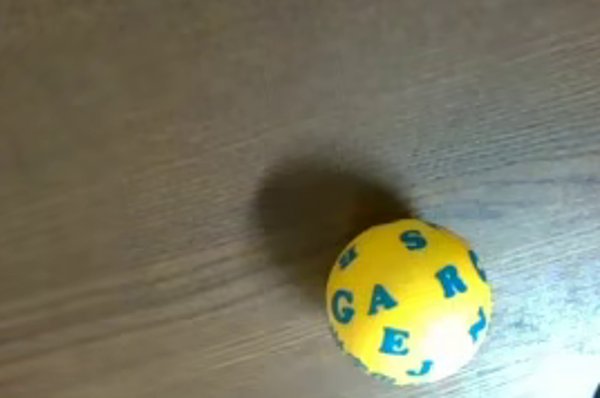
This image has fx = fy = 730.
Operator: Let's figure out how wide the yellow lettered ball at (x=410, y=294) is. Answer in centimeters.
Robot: 6.2
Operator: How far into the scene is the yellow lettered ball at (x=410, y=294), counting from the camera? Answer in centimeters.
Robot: 26.6
